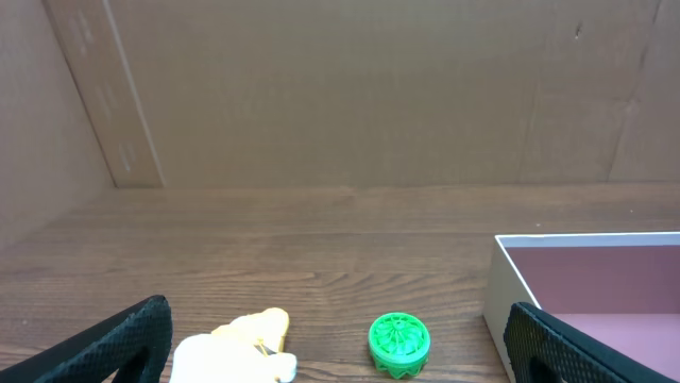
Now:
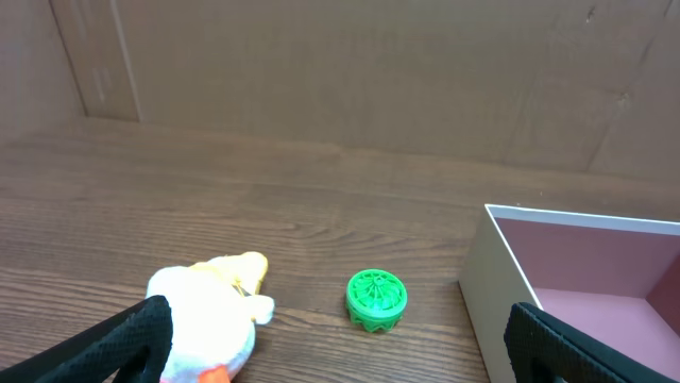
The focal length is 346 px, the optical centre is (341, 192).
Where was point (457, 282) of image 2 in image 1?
[481, 316]
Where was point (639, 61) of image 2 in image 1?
[637, 67]
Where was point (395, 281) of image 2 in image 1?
[416, 323]
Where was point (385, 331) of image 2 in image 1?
[411, 376]
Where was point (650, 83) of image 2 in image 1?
[655, 86]
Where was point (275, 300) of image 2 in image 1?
[298, 356]
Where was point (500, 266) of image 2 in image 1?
[518, 299]
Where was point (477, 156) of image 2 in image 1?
[490, 180]
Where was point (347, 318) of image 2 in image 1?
[373, 366]
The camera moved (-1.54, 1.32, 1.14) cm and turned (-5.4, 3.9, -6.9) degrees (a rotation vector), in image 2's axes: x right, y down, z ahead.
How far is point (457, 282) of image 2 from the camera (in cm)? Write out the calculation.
Same point in image 1: (481, 316)
Lens distortion: small
Corrected for the turn = (481, 316) rotated by (5.4, -3.9, 6.9) degrees = (438, 292)
Shift in x = 438 - 457 = -19 px
Pixels from centre = 438 - 341 = 97 px
Depth = (focal length × move right - pixels from centre × move ahead) / shift = (346 × (-1.54) - 97 × 1.14) / (-19) = (-532.84 - 110.58) / (-19) = -643.42 / (-19) = 33.9 cm
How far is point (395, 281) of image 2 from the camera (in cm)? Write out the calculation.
Same point in image 1: (416, 323)
Lens distortion: small
Corrected for the turn = (416, 323) rotated by (5.4, -3.9, 6.9) degrees = (376, 292)
Shift in x = 376 - 395 = -19 px
Pixels from centre = 376 - 341 = 35 px
Depth = (focal length × move right - pixels from centre × move ahead) / shift = (346 × (-1.54) - 35 × 1.14) / (-19) = (-532.84 - 39.9) / (-19) = -572.74 / (-19) = 30.1 cm
